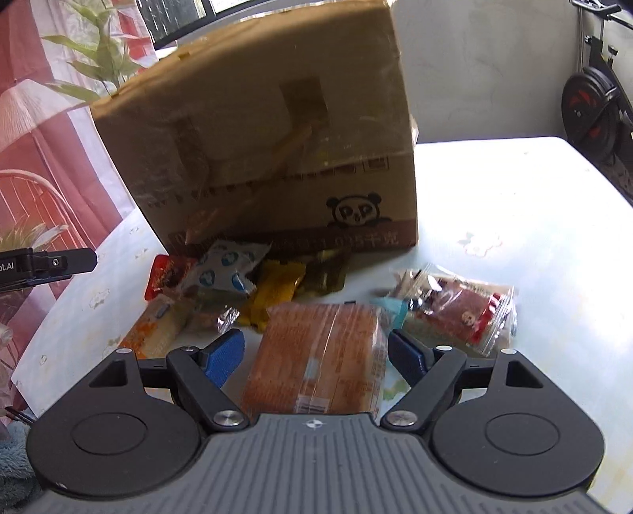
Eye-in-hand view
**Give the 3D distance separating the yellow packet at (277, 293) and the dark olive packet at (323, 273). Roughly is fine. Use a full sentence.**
The distance separating the yellow packet at (277, 293) and the dark olive packet at (323, 273) is roughly 5 cm.

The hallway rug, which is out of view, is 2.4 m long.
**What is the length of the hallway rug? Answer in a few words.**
2.4 m long

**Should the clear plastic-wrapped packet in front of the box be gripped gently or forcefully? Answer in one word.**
Gently

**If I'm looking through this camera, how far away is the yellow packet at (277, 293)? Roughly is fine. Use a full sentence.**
The photo places the yellow packet at (277, 293) at a depth of 26 cm.

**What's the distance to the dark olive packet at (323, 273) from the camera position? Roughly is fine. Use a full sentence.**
Seen from the camera, the dark olive packet at (323, 273) lies at a depth of 27 cm.

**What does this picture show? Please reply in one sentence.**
A gripper with dark jaws faces a white table holding a cardboard box and a pile of packaged snacks, with an exercise bike in the background.

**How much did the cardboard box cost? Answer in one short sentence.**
I can't tell its price from the photo.

